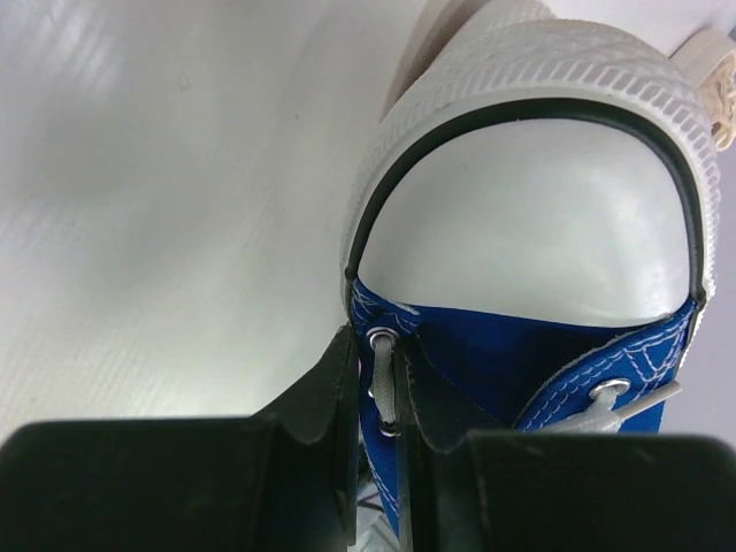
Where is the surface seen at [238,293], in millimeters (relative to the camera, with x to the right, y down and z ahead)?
(-58, 7, 191)

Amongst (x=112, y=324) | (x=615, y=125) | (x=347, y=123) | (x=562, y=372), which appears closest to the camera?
(x=615, y=125)

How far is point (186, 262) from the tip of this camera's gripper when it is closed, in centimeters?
7.3

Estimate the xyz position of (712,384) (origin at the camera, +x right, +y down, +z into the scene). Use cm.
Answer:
(52.0, 16.6, 68.2)

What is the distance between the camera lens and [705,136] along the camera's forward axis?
3.74 inches

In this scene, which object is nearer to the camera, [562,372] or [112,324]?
[562,372]

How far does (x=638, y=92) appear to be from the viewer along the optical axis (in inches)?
3.55

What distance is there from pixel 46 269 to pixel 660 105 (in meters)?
0.157

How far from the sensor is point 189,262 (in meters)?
0.161

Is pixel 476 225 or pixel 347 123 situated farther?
pixel 347 123

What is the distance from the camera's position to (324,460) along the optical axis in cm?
6.2

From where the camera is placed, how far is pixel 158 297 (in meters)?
0.160

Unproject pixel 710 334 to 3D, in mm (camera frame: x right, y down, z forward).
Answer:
(513, 87, 678)

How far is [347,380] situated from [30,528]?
0.070m

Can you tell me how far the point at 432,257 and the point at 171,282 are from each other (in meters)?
0.099

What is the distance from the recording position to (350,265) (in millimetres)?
128

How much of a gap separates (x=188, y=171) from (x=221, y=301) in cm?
6.4

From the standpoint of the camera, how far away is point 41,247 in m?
0.120

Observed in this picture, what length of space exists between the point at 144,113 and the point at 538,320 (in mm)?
117

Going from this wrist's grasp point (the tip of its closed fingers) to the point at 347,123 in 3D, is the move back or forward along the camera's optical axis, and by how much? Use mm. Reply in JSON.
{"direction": "forward", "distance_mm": 31}

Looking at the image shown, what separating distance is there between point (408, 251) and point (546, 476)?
0.088 metres

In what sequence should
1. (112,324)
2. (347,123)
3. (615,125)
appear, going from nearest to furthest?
(615,125) < (112,324) < (347,123)

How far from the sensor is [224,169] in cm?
14.9

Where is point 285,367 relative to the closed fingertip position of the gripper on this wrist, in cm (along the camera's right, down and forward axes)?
(-5.2, 3.4, 11.2)

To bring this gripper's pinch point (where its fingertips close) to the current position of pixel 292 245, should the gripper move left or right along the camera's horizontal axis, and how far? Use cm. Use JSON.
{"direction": "left", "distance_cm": 3.7}

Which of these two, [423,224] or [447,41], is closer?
[423,224]

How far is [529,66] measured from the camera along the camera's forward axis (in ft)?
0.310
